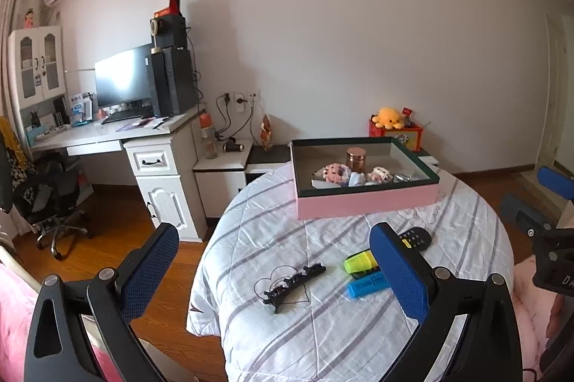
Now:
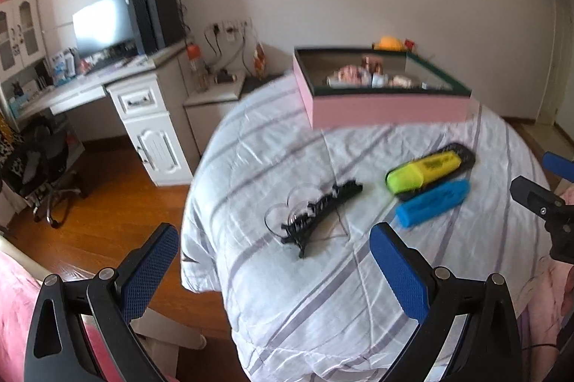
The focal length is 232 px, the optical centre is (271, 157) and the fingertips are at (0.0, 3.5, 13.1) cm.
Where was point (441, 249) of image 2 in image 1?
[378, 314]
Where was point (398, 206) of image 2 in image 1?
[350, 283]
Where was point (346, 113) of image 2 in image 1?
[326, 207]
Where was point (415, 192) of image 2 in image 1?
[366, 272]
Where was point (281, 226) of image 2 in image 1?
[264, 292]
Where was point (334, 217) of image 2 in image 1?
[301, 289]
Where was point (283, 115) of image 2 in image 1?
[276, 206]
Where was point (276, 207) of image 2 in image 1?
[262, 280]
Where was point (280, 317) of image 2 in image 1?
[259, 349]
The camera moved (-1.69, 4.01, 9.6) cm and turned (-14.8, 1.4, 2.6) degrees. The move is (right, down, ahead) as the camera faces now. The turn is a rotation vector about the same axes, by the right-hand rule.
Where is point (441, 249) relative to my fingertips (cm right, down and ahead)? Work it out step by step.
Match in image 1: (378, 314)
Lens distortion: too large to triangulate
Estimated depth ≈ 14.2 cm
Right of the camera ≈ 14.1 cm
Down from the camera ≈ 7.6 cm
Offset = (right, down, depth) - fingertips = (14.1, 7.6, 14.2) - (0.0, 3.5, 13.1) = (14.1, 4.1, 1.1) cm
If I closed now, would that point be between the fingertips? no
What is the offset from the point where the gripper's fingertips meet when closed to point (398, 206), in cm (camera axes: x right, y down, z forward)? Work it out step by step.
Match in image 1: (350, 283)
Lens distortion: significant, but it mostly cancels in the depth
With the camera's turn undone = (350, 283) rotated by (14.8, -1.4, -2.6) degrees = (340, 210)
Disparity in x = 340 - 398 = -58 px
Pixels from centre = 340 - 271 = 69 px
Depth = (focal length × move right - pixels from centre × move ahead) / disparity = (232 × (-1.69) - 69 × 9.6) / (-58) = (-392.08 - 662.4) / (-58) = -1054.48 / (-58) = 18.2 cm
Right of the camera ≈ 11.4 cm
Down from the camera ≈ 4.4 cm
Offset = (right, down, depth) - fingertips = (11.4, 4.4, 18.2) - (0.0, 3.5, 13.1) = (11.4, 0.9, 5.1) cm
If I closed now, would that point be between the fingertips? no
